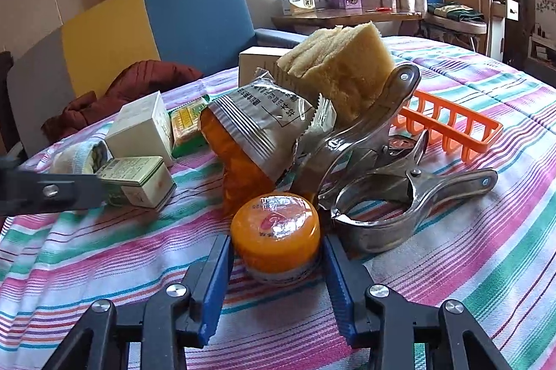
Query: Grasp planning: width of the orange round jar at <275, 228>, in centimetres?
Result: 3.7 centimetres
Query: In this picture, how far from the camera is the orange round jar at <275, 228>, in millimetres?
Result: 106 millimetres
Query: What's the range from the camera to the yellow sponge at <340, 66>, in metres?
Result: 0.143 metres
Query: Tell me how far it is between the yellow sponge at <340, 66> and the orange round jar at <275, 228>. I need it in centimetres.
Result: 10.2 centimetres
